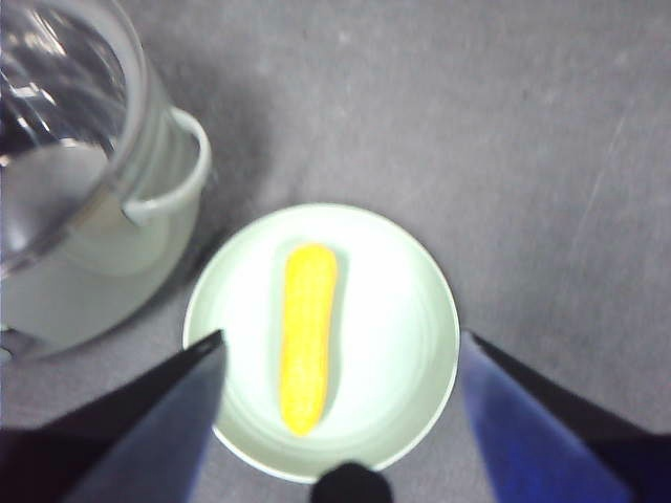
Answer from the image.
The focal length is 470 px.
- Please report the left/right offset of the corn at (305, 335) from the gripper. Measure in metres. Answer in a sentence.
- For the fingers to line up with the corn at (305, 335), the hand should shift 0.026 metres left.
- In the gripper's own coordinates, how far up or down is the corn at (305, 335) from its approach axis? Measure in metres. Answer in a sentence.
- The gripper's vertical error to the corn at (305, 335), expressed in its own frame, is 0.101 metres down.
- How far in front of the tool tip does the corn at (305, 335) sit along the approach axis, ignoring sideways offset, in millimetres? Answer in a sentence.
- For the fingertips to be even with the corn at (305, 335), the arm must advance 168 millimetres.
